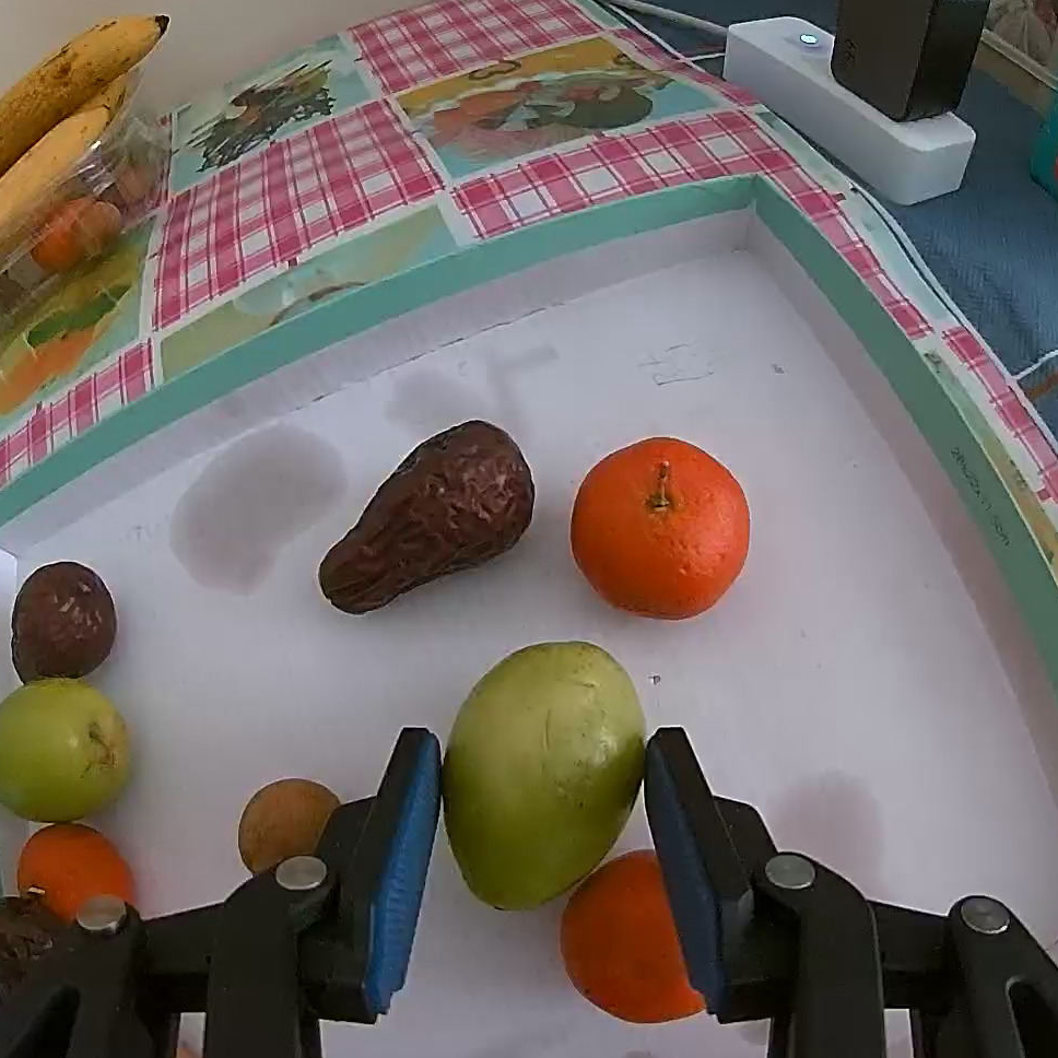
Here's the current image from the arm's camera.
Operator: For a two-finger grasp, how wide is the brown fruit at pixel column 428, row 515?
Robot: ~2.7 cm
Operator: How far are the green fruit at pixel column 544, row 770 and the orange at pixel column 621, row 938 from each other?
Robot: ~3.5 cm
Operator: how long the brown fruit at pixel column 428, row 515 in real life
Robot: ~5.6 cm
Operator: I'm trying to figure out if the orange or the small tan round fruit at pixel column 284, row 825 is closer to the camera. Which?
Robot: The orange
